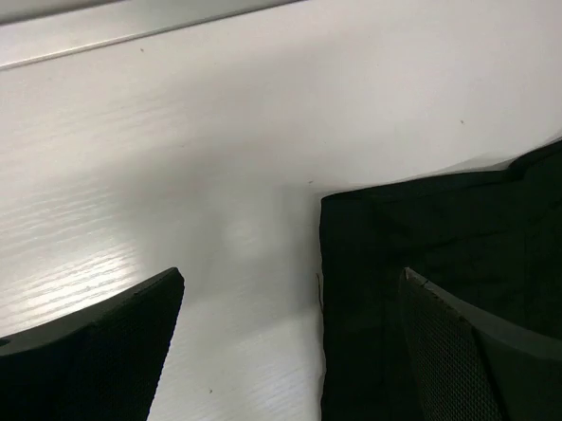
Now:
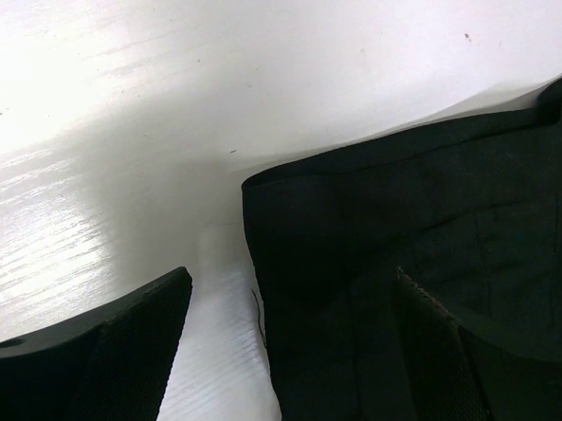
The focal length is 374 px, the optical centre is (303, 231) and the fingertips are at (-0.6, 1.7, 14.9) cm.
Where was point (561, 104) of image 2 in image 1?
[526, 170]
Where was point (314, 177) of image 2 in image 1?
[359, 204]
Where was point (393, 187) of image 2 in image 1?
[411, 215]
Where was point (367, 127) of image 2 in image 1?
[394, 174]
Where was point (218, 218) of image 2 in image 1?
[302, 221]
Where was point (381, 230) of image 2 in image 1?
[403, 244]
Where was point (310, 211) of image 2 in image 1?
[358, 225]
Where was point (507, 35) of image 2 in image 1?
[489, 123]
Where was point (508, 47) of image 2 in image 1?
[490, 131]
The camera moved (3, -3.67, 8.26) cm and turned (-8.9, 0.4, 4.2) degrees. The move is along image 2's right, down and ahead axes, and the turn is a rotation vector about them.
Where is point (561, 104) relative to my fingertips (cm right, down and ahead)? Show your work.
In image 1: (526, 170)
Lens distortion: small
Corrected for the turn = (526, 170) rotated by (8.9, -0.4, -4.2) degrees = (524, 92)
Parallax in x = 524 − 561 = -37 px
Pixels from centre = 524 − 303 = 221 px
Depth = (focal length × move right − pixels from centre × move ahead) ÷ parallax = (374 × 3 − 221 × 8.26) ÷ (-37) = (1122 − 1825.46) ÷ (-37) = -703.46 ÷ (-37) = 19.0 cm
Right of the camera ≈ 13.4 cm
Down from the camera ≈ -6.5 cm
Offset = (right, down, depth) − fingertips = (13.4, -6.5, 19.0) − (-0.6, 1.7, 14.9) = (14.0, -8.2, 4.1) cm
Is that point where the fingertips would close? no
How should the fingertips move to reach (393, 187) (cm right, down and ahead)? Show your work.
In image 1: (411, 215)
Lens distortion: small
Corrected for the turn = (411, 215) rotated by (8.9, -0.4, -4.2) degrees = (407, 148)
Parallax in y = 148 − 187 = -39 px
Pixels from centre = 148 − 231 = -83 px
Depth = (focal length × move down − pixels from centre × move ahead) ÷ parallax = (374 × (-3.67) − (-83) × 8.26) ÷ (-39) = (-1372.58 − (-685.58)) ÷ (-39) = -687 ÷ (-39) = 17.6 cm
Right of the camera = (x − centre x) × depth ÷ focal length = (393 − 303) × 17.6 ÷ 374 = 4.2 cm
Down from the camera = (y − centre y) × depth ÷ focal length = (187 − 231) × 17.6 ÷ 374 = -2.1 cm
Offset = (right, down, depth) − fingertips = (4.2, -2.1, 17.6) − (-0.6, 1.7, 14.9) = (4.8, -3.8, 2.7) cm
Is that point where the fingertips would close? no
